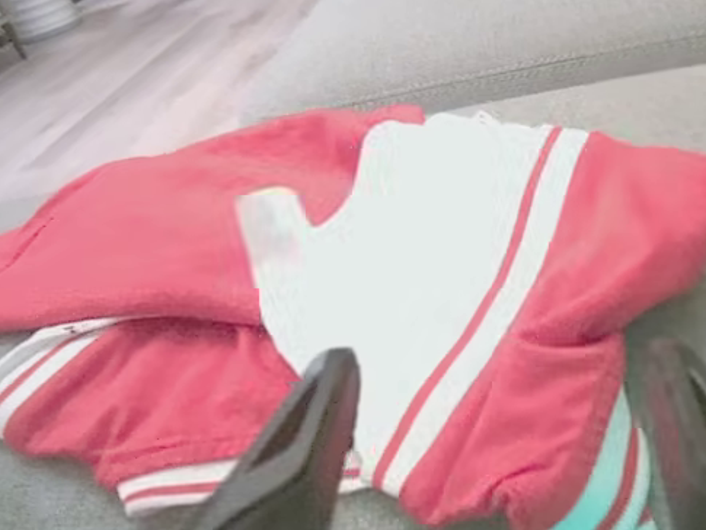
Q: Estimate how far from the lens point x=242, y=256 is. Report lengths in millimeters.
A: 260 mm
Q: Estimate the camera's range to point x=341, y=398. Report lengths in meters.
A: 0.098 m
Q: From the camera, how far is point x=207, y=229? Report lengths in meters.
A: 0.278 m
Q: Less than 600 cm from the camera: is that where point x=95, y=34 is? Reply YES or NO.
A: YES
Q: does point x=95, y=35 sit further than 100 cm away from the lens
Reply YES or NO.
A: YES
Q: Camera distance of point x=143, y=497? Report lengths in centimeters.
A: 19.6 cm
